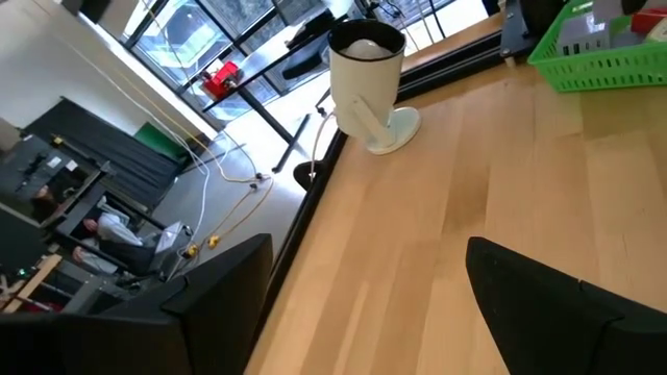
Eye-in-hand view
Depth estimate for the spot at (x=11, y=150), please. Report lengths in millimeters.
Approximately 2498 mm.

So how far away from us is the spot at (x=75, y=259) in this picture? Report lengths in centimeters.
The camera is 283.2 cm from the spot at (x=75, y=259).

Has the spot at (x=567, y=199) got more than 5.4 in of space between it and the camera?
Yes

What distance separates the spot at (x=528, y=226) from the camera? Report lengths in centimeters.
Maybe 32.4 cm.

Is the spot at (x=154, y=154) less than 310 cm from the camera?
No

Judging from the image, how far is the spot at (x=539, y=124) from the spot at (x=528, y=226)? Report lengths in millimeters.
Close to 145 mm.

